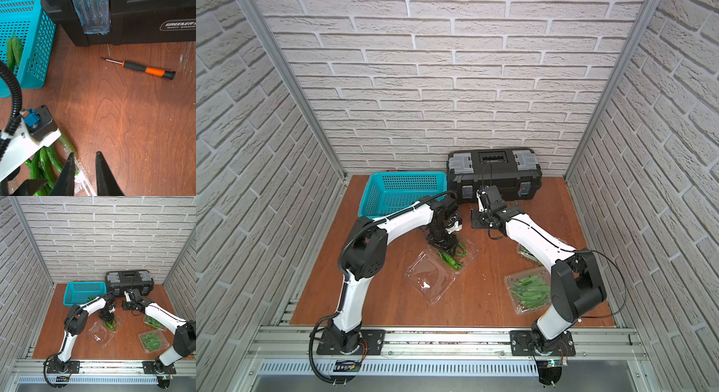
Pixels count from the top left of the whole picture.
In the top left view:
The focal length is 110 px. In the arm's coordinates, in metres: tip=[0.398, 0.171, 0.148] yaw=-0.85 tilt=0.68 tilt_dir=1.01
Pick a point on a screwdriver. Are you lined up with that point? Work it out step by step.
Screwdriver: pixel (145, 69)
Spot straight below the gripper: (103, 136)
Gap right in the picture ≈ 0.085 m
Gap up in the picture ≈ 0.122 m
Picture right, in the arm's axes = (cos(yaw), sin(yaw)) = (cos(-0.85), sin(-0.85)) = (0.660, -0.751)
Picture up, in the arm's axes = (-sin(yaw), cos(yaw)) = (0.751, 0.660)
Move = gap right × picture right + gap up × picture up = 0.085 × (0.660, -0.751) + 0.122 × (0.751, 0.660) = (0.148, 0.017) m
Target = tip + move = (0.398, 0.171) + (0.148, 0.017) = (0.546, 0.188) m
Length of the move = √(0.148² + 0.017²) = 0.149 m
Lined up (within 0.02 m)? 0.149 ≥ 0.02, so no
